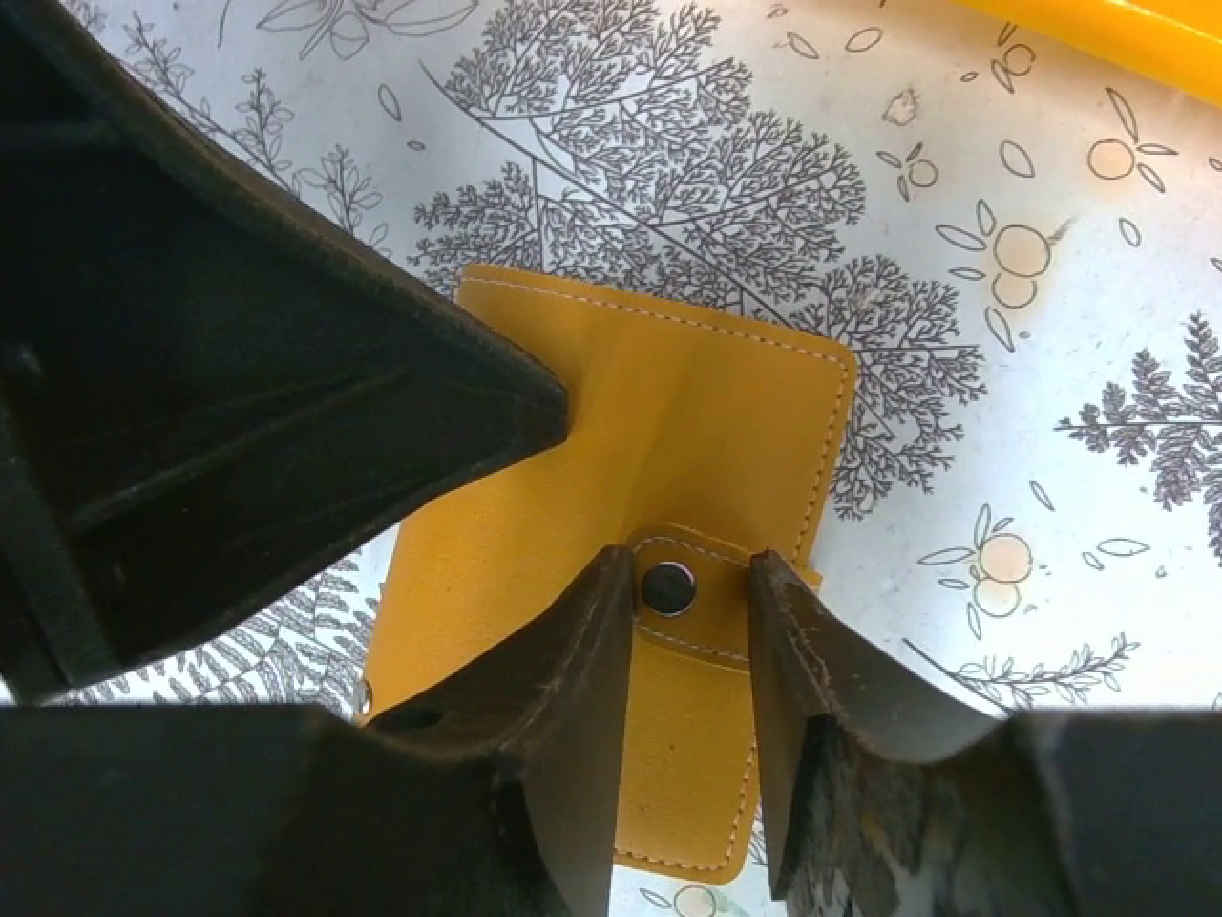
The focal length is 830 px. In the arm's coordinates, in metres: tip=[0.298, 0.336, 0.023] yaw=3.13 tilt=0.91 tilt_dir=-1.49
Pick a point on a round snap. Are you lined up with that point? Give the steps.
Round snap: at (669, 585)
Spot straight below the gripper: (690, 569)
Offset right in the picture ~ -0.004 m
Offset up in the picture ~ -0.002 m
Picture right, in the arm's axes = (cos(yaw), sin(yaw)) = (cos(3.13), sin(3.13)) = (-1.000, 0.012)
Picture up, in the arm's axes = (-sin(yaw), cos(yaw)) = (-0.012, -1.000)
Move = offset right * picture right + offset up * picture up = -0.004 * (-1.000, 0.012) + (-0.002) * (-0.012, -1.000) = (0.004, 0.002) m
New position = tip + move = (0.298, 0.336) + (0.004, 0.002) = (0.302, 0.338) m
Length of the move = sqrt(0.004**2 + 0.002**2) = 0.004 m
Lined up (within 0.02 m)? 0.004 < 0.02, so yes
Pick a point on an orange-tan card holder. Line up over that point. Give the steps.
Orange-tan card holder: at (697, 409)
Spot straight below the gripper: (690, 569)
Offset right in the picture ~ 0.002 m
Offset up in the picture ~ 0.029 m
Picture right, in the arm's axes = (cos(yaw), sin(yaw)) = (cos(3.13), sin(3.13)) = (-1.000, 0.012)
Picture up, in the arm's axes = (-sin(yaw), cos(yaw)) = (-0.012, -1.000)
Move = offset right * picture right + offset up * picture up = 0.002 * (-1.000, 0.012) + 0.029 * (-0.012, -1.000) = (-0.002, -0.029) m
New position = tip + move = (0.298, 0.336) + (-0.002, -0.029) = (0.296, 0.307) m
Length of the move = sqrt((-0.002)**2 + (-0.029)**2) = 0.029 m
Lined up before moving (within 0.02 m)? 0.029 >= 0.02, so no
